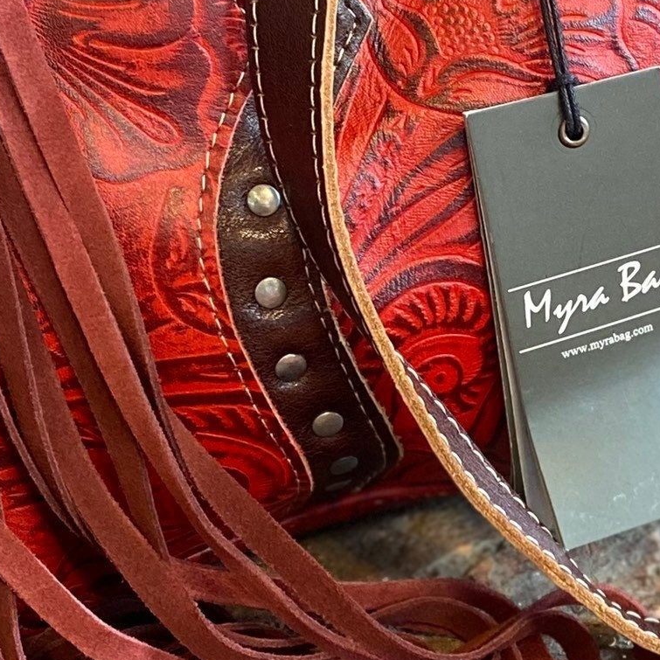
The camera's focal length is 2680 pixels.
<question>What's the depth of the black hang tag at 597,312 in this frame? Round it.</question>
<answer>54 cm</answer>
